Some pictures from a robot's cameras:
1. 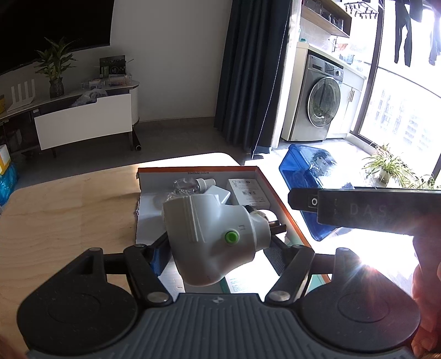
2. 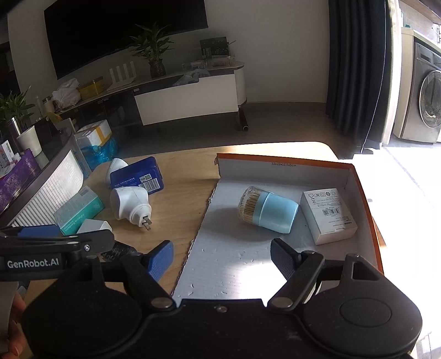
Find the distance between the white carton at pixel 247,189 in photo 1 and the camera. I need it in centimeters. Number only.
36.7
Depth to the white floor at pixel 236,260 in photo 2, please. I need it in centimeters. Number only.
24.7
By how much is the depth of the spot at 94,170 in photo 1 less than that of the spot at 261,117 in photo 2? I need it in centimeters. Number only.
40.9
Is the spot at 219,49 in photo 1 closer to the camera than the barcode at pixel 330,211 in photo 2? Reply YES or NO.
NO
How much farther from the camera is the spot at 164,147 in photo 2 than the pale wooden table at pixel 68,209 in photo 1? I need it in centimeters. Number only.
102.1
